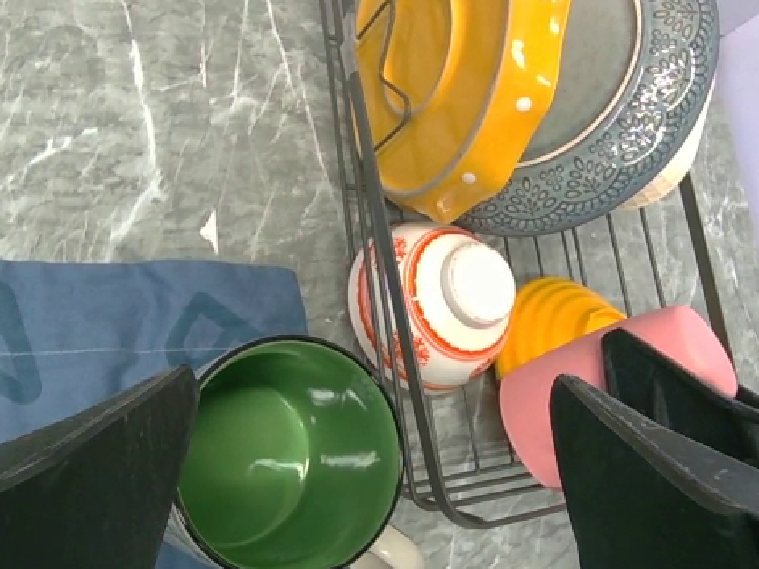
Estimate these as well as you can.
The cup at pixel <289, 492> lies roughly 0.22 meters from the fingertips.
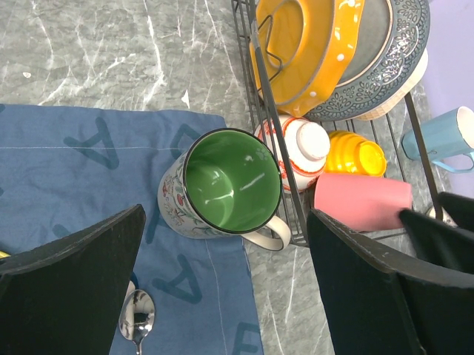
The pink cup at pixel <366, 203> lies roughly 0.26 meters from the fingertips.
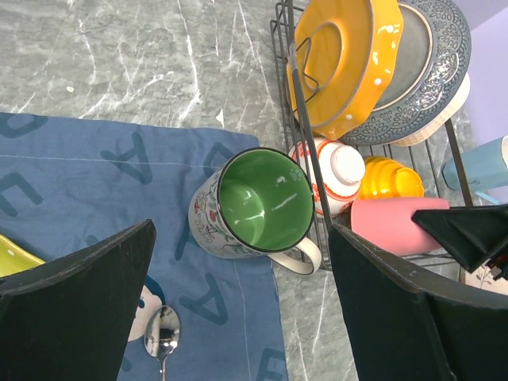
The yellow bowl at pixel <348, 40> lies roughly 0.29 meters from the fingertips.
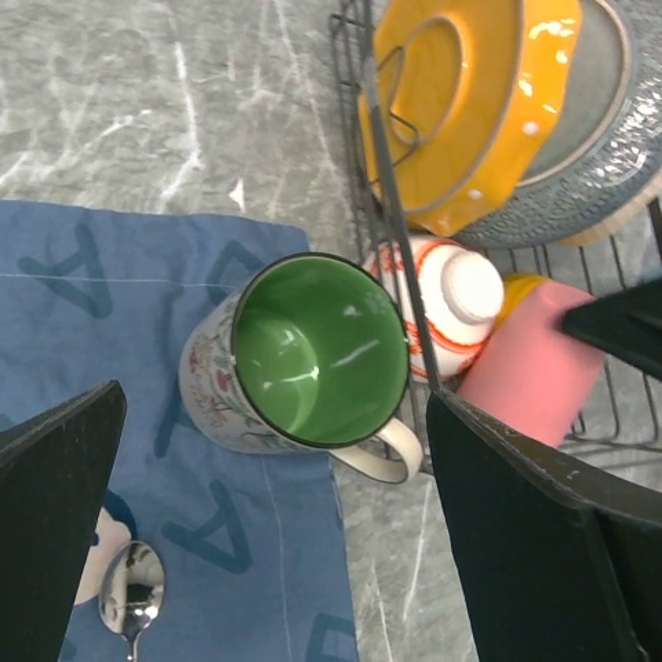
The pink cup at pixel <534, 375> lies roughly 0.25 meters from the fingertips.
